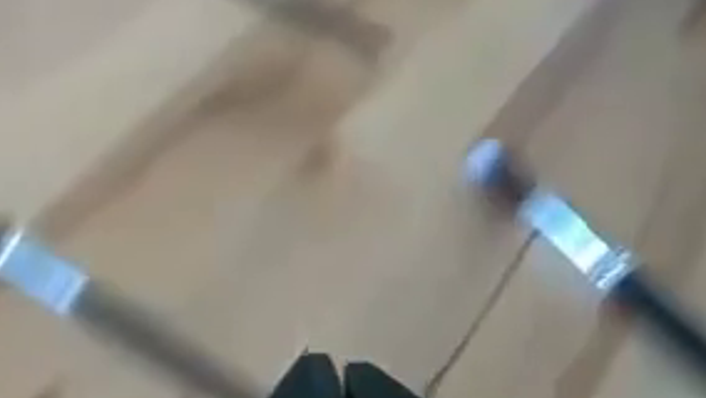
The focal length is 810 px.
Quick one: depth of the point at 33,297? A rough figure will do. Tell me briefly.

Somewhere near 23 cm.

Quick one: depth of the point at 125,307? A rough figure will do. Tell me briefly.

Somewhere near 24 cm.

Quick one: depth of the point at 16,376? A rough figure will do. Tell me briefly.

Somewhere near 21 cm.

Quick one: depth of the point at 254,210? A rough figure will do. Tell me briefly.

Somewhere near 28 cm.

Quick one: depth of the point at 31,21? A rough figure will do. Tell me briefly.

Somewhere near 30 cm.

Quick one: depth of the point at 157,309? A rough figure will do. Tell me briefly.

Somewhere near 24 cm.

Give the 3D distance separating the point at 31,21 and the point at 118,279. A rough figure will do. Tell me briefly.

About 12 cm.

